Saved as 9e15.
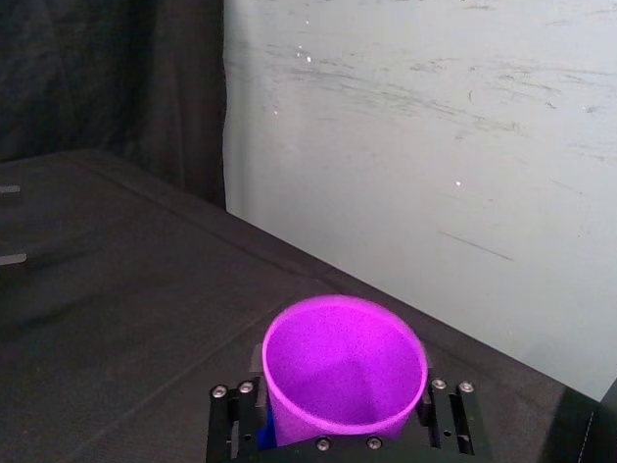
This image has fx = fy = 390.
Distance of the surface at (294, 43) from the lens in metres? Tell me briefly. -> The depth is 0.703 m.
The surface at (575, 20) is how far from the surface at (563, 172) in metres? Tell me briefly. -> Looks like 0.172 m.
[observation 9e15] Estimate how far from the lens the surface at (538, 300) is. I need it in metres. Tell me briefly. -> Around 0.560 m.
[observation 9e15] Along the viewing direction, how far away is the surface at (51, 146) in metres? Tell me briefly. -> The camera is 0.701 m from the surface at (51, 146).
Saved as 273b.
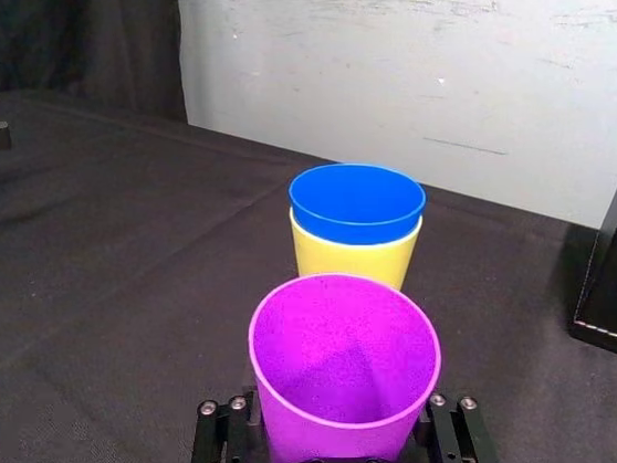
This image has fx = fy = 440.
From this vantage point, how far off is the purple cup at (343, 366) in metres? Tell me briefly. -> About 0.178 m from the camera.
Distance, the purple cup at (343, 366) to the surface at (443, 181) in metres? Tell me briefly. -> Around 0.565 m, point to point.
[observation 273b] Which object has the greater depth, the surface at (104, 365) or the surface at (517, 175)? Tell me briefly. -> The surface at (517, 175) is the more distant one.
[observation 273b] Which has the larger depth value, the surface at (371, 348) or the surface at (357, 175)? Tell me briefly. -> That's the surface at (357, 175).
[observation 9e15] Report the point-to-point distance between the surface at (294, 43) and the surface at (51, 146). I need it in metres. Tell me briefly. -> Around 0.478 m.
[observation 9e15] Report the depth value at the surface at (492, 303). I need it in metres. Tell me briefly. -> Looks like 0.610 m.
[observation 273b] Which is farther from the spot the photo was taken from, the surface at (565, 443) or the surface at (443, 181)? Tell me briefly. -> The surface at (443, 181) is the farther one.
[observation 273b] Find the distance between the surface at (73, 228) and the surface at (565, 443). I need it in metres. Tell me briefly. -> My estimate is 0.360 m.
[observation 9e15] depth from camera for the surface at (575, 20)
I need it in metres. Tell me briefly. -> 0.430 m or so.
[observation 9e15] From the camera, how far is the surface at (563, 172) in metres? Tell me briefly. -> About 0.485 m.
